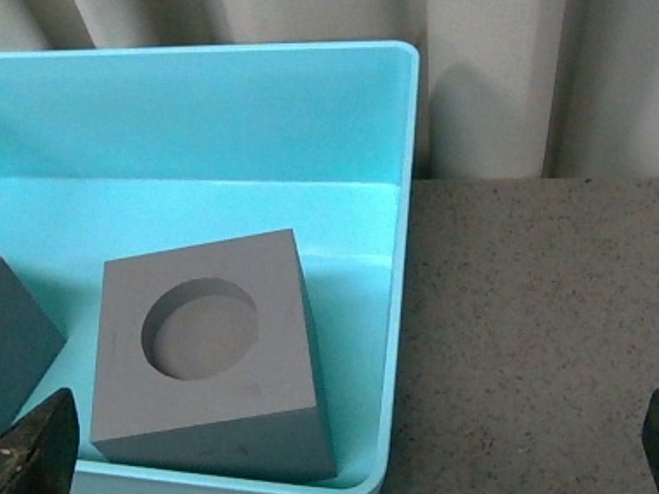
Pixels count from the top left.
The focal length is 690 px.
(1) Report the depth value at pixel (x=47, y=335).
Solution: The camera is separated from pixel (x=47, y=335) by 36.9 cm.
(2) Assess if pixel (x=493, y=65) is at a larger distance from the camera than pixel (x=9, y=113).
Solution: Nope.
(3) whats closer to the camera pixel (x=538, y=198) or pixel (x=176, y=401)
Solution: Checking pixel (x=538, y=198) against pixel (x=176, y=401), the one with less depth is pixel (x=176, y=401).
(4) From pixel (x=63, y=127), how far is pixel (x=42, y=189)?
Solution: A straight line from pixel (x=63, y=127) to pixel (x=42, y=189) would be 5.8 cm long.
